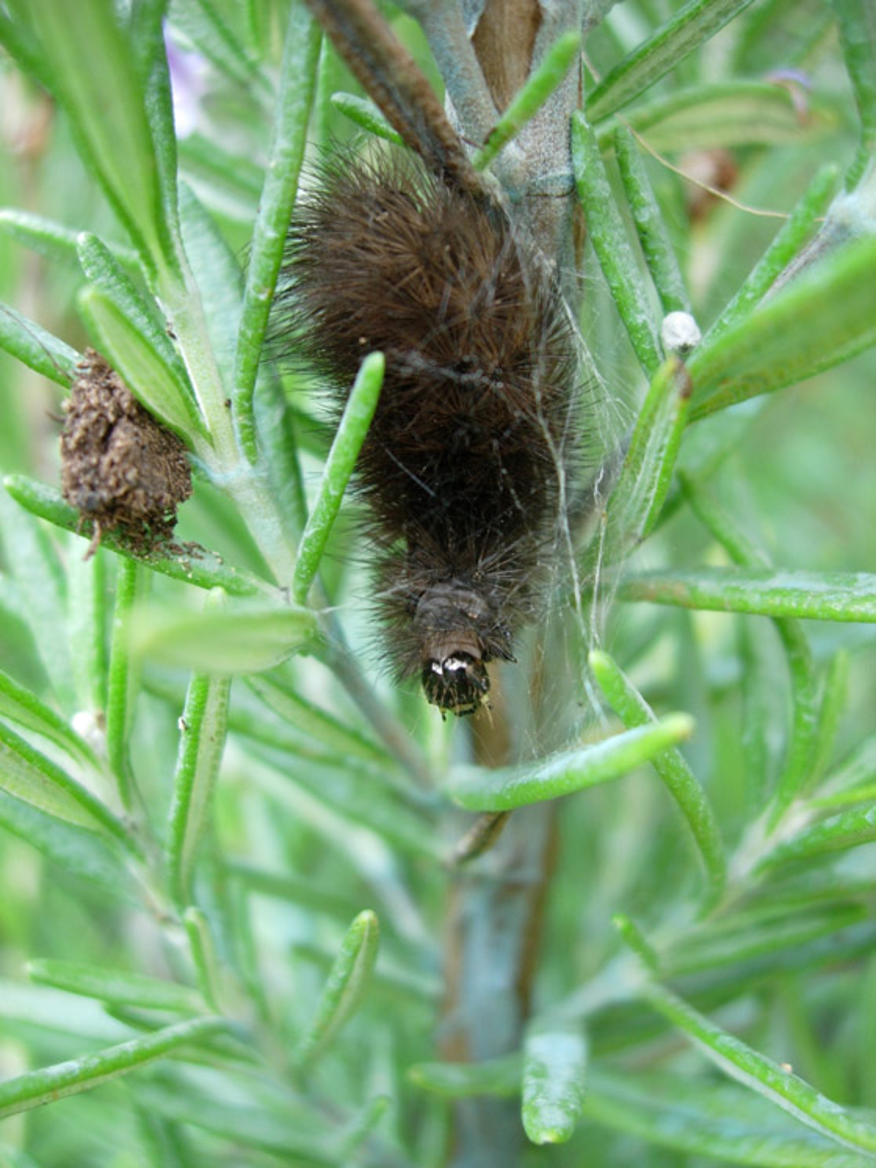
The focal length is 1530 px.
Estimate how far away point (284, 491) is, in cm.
10.1
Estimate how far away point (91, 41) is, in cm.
7.6
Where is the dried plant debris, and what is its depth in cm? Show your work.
Location: (119, 460)
Endpoints: (86, 350), (152, 546)
Size in pixels = sqrt((152 - 86)**2 + (546 - 350)**2) = 207 px
Real size ~ 1.2 cm
Depth = focal length * real size / size in pixels = 1530 * 1.2 / 207 = 8.9 cm
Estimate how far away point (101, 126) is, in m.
0.08
